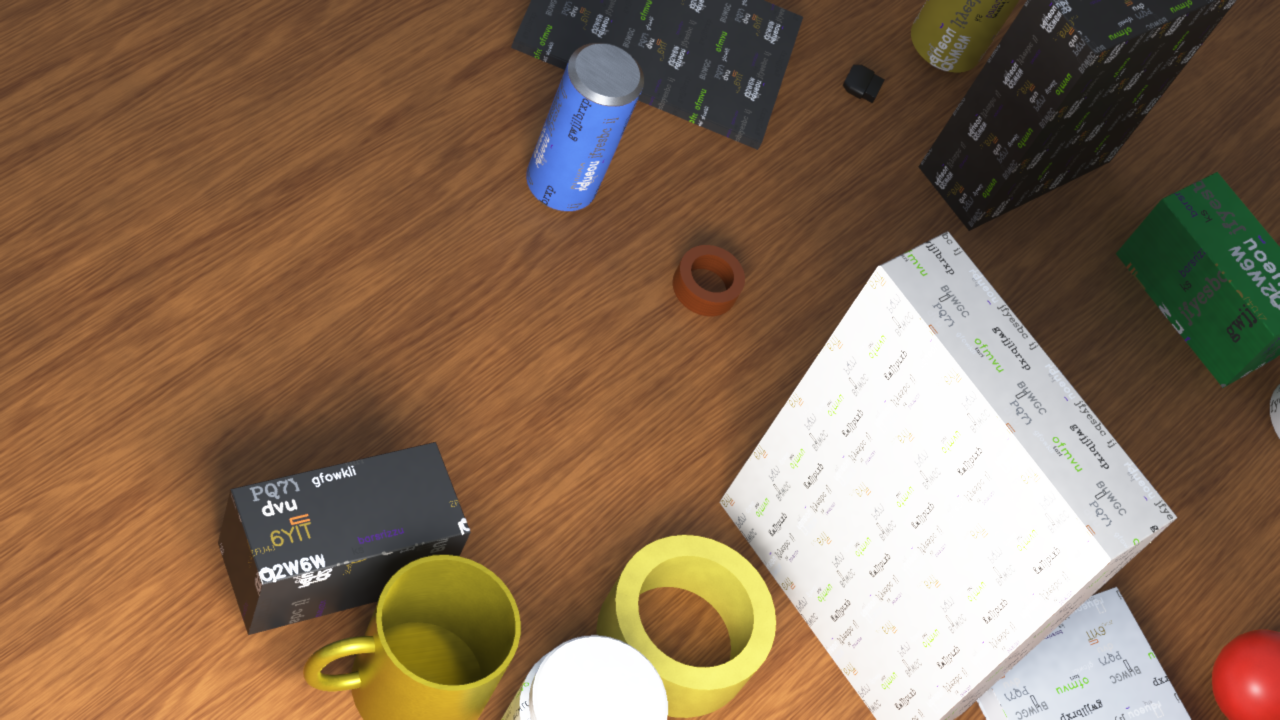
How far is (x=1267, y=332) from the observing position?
1511 mm

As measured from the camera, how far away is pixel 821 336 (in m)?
1.493

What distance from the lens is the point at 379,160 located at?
1.466m

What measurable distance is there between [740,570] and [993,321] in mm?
263

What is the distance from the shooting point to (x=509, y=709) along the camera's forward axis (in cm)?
121.5

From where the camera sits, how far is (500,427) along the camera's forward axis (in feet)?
4.536

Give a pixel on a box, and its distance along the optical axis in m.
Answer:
(938, 491), 1.193 m

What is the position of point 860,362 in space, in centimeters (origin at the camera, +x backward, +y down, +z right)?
(-120.4, 0.1, 12.8)

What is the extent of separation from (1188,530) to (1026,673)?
0.207m

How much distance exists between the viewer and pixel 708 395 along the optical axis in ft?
4.726

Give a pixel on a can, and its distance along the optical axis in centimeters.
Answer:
(584,126), 140.0 centimeters

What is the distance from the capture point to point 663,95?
5.102 ft

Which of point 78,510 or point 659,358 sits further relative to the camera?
point 659,358

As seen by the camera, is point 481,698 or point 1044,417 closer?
point 1044,417

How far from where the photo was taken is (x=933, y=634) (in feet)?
4.118

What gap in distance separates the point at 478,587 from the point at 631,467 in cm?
19.4

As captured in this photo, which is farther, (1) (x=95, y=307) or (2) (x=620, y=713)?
(1) (x=95, y=307)

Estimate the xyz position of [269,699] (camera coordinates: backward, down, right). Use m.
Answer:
(-1.244, 0.204, -0.223)

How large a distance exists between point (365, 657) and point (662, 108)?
1.740 feet
